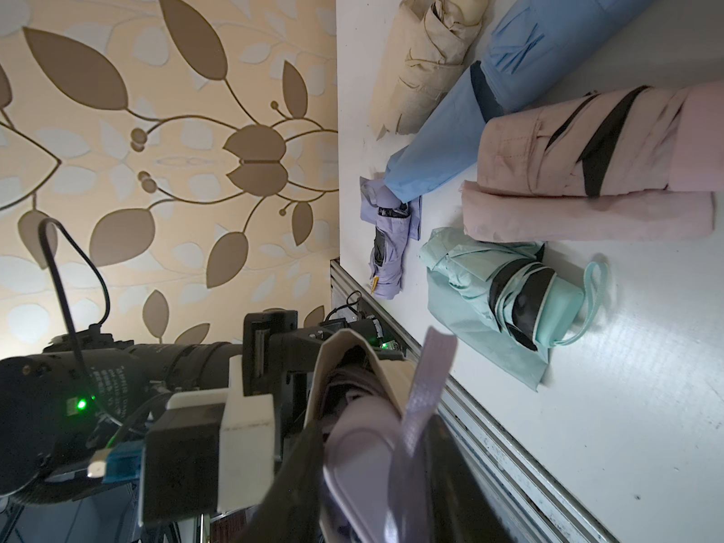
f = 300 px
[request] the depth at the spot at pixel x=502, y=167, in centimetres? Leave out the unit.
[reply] 25.5
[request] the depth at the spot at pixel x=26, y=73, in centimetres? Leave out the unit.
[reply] 53.2
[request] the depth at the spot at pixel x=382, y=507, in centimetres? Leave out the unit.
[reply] 9.0
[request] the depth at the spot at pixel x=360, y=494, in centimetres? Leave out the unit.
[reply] 9.0
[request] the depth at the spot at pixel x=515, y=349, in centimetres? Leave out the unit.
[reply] 30.8
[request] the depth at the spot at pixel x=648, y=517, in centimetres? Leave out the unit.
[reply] 23.3
